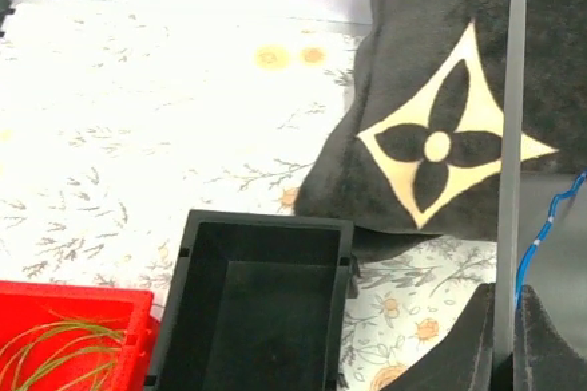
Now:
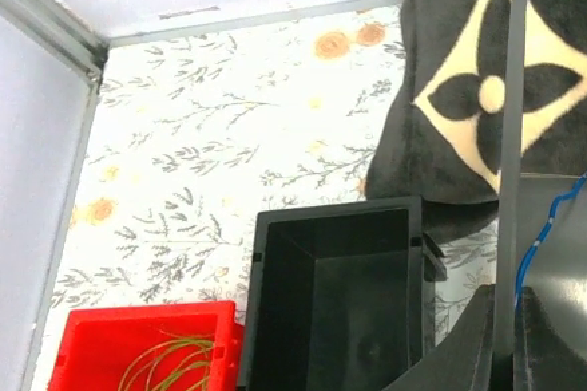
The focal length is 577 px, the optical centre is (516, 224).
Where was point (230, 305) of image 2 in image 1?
[148, 295]
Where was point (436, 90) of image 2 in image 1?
[384, 131]
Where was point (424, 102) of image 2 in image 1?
[370, 138]
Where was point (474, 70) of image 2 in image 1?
[424, 123]
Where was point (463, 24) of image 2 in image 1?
[422, 83]
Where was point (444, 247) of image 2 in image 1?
[360, 268]
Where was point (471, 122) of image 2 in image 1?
[412, 165]
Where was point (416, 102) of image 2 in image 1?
[361, 136]
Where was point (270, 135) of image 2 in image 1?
[195, 131]
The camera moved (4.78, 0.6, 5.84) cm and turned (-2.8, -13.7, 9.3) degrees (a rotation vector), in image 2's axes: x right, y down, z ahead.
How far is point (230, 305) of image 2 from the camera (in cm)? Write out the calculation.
Same point in image 1: (148, 295)
Lens distortion: small
Corrected for the turn = (148, 295) rotated by (2.8, 13.7, -9.3) degrees = (332, 302)
Disparity in x = 332 - 230 = 102 px
Pixels from centre = 332 - 516 = -184 px
Depth = (focal length * move right - pixels from centre * move ahead) / disparity = (577 * 4.78 - (-184) * 5.84) / 102 = (2758.06 - (-1074.56)) / 102 = 3832.62 / 102 = 37.6 cm
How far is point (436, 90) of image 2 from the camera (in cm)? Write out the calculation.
Same point in image 1: (384, 131)
Lens distortion: small
Corrected for the turn = (384, 131) rotated by (2.8, 13.7, -9.3) degrees = (508, 116)
Disparity in x = 508 - 436 = 72 px
Pixels from centre = 508 - 516 = -8 px
Depth = (focal length * move right - pixels from centre * move ahead) / disparity = (577 * 4.78 - (-8) * 5.84) / 72 = (2758.06 - (-46.72)) / 72 = 2804.78 / 72 = 39.0 cm
